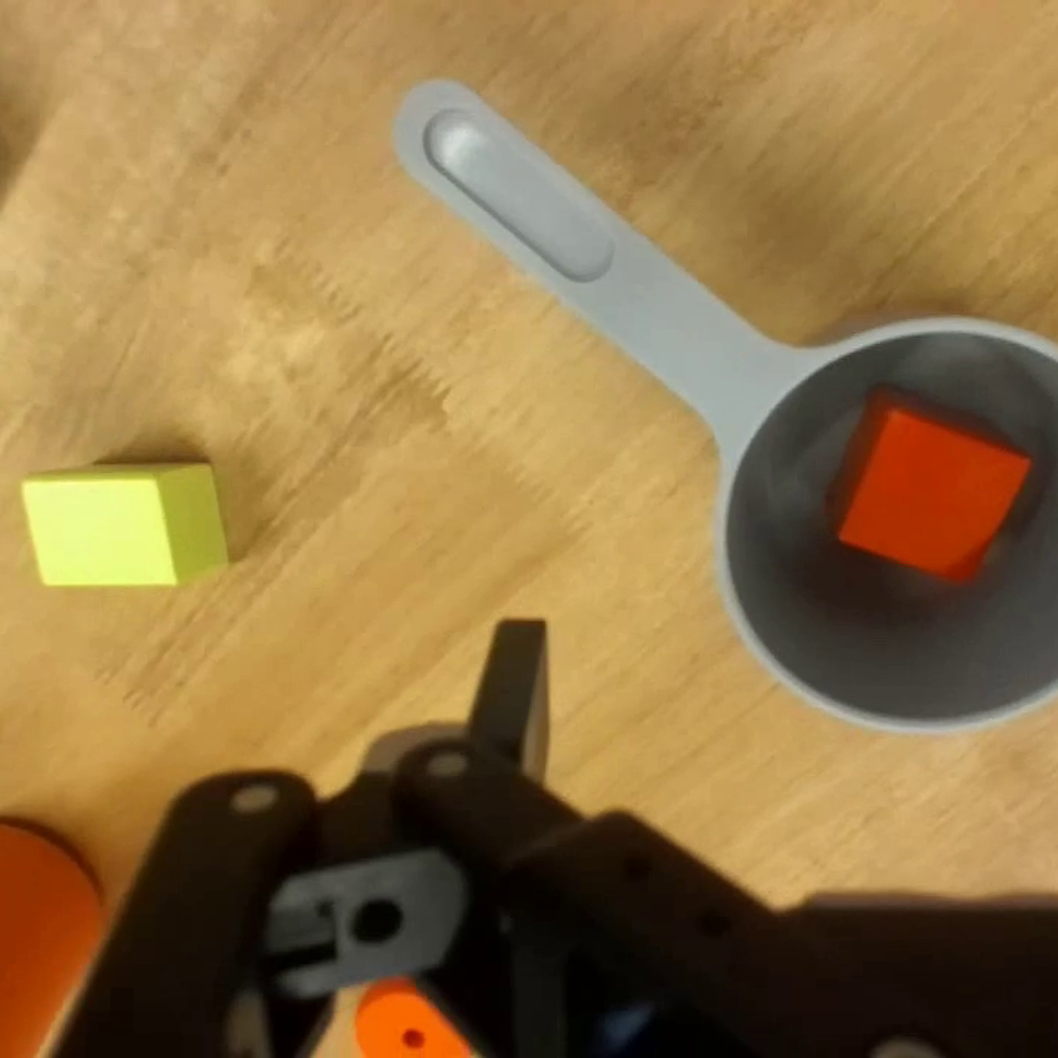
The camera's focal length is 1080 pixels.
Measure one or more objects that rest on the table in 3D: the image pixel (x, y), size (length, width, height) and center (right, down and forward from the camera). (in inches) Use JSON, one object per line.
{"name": "yellow block", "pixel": [156, 523], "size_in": [1.5, 1.2, 1.2], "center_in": [-3.8, -0.2, 11.1]}

